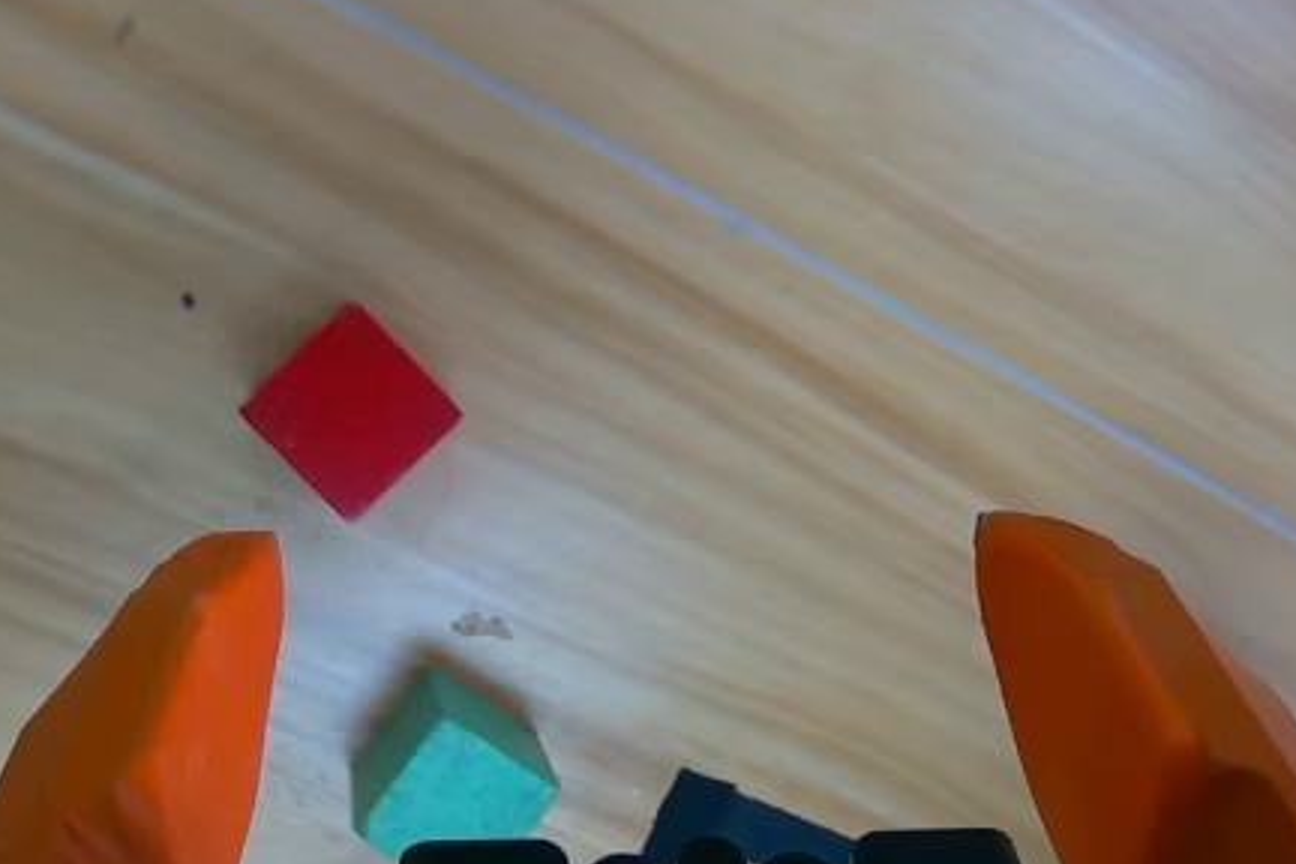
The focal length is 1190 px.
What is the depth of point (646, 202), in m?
0.34
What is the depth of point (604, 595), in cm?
35.2
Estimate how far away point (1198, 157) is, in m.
0.36
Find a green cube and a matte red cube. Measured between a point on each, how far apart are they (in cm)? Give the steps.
Green cube: at (451, 769), depth ≈ 30.9 cm
Matte red cube: at (352, 409), depth ≈ 28.9 cm
Difference in the image plane ≈ 9.5 cm
Depth difference = 30.9 - 28.9 = 2.0 cm
Distance = √(difference in the image plane² + depth difference²) = √(9.5² + 2.0²) = 9.7 cm
